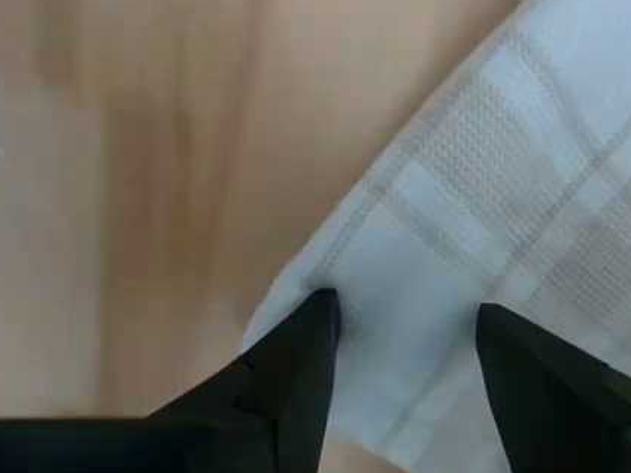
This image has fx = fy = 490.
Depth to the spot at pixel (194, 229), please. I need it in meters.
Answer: around 0.096 m
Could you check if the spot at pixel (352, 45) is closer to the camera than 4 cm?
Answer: no
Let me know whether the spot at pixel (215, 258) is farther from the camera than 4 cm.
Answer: yes
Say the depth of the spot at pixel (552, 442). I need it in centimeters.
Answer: around 7.0 cm
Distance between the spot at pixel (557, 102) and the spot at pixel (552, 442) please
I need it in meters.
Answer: around 0.069 m
